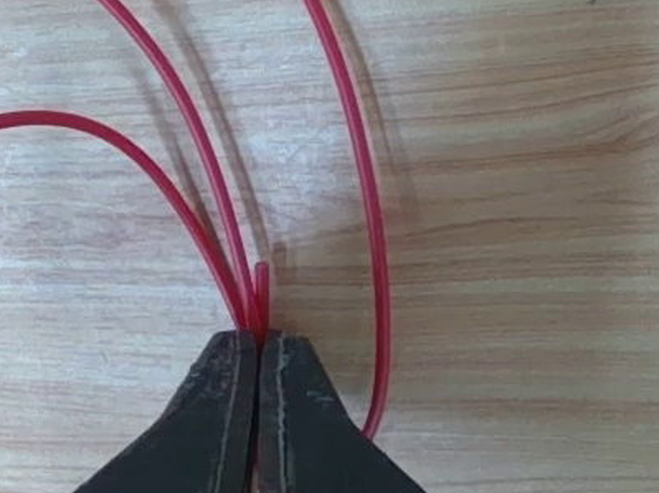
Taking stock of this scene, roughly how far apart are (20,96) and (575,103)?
0.07 metres

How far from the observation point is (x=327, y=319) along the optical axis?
0.488 ft

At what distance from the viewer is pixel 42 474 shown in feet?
0.56

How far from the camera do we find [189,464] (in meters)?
0.09

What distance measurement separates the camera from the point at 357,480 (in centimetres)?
9.0

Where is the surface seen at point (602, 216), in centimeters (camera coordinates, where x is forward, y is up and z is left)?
(13.5, 0.4, -3.3)

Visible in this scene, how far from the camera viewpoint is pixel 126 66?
0.14m

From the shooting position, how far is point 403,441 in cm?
15.3

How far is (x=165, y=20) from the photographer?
5.45 inches

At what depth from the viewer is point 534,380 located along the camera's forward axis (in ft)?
0.47

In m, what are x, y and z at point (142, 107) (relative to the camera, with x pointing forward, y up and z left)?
(0.144, 0.019, 0.026)

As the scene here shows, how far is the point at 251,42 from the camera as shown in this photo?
0.14 metres

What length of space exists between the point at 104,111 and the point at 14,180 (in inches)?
0.75

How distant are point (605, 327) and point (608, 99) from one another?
0.03m

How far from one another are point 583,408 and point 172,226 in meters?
0.06

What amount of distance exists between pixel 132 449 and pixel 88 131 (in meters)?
0.06

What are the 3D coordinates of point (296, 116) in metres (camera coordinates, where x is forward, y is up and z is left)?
(0.139, 0.017, 0.005)

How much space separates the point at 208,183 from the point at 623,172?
5.4 cm
